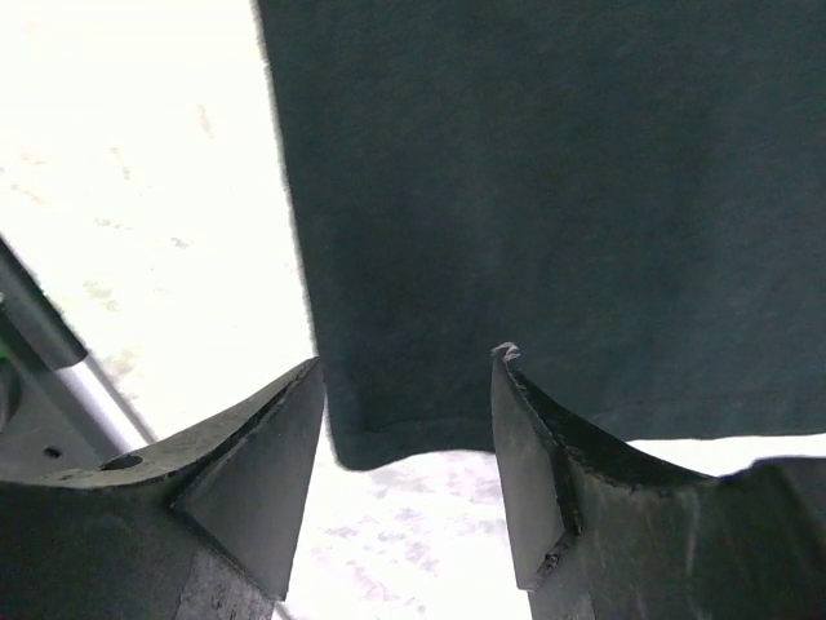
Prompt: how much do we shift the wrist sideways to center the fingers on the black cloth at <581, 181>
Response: It's 5.1cm right.

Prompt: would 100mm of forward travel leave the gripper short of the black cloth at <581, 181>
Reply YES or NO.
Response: NO

